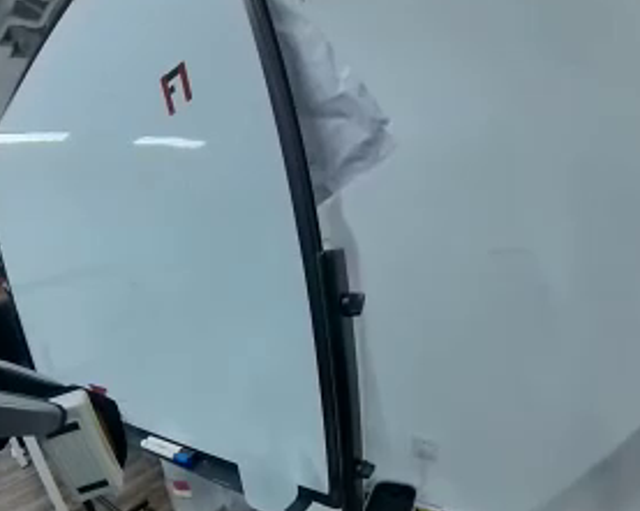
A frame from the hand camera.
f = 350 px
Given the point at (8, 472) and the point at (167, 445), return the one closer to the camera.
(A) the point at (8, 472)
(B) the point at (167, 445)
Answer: (B) the point at (167, 445)
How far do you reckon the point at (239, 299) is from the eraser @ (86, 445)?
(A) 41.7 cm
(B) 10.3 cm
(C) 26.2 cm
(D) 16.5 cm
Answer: (C) 26.2 cm
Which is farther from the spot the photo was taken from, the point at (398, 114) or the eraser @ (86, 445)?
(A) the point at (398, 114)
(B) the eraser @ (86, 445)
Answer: (A) the point at (398, 114)
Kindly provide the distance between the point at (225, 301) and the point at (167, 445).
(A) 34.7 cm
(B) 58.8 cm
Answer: (A) 34.7 cm
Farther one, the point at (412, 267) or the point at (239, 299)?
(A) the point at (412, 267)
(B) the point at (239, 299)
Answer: (A) the point at (412, 267)
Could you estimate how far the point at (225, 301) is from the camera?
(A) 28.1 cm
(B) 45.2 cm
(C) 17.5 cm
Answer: (B) 45.2 cm
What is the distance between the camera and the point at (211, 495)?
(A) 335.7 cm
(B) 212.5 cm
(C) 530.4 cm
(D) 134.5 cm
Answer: (D) 134.5 cm
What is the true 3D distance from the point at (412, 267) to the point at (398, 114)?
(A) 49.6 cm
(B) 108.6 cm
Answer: (A) 49.6 cm
